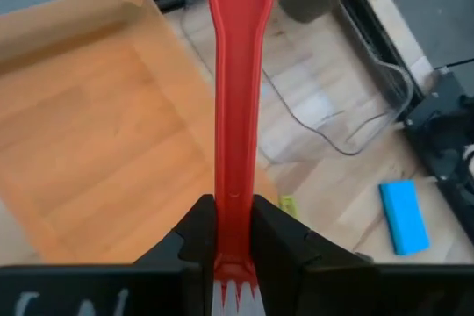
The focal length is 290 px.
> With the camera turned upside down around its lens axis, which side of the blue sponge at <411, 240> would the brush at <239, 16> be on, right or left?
right
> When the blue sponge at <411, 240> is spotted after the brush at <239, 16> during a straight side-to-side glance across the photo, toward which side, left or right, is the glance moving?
right
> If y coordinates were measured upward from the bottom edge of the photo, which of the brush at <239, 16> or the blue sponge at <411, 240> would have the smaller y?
the blue sponge
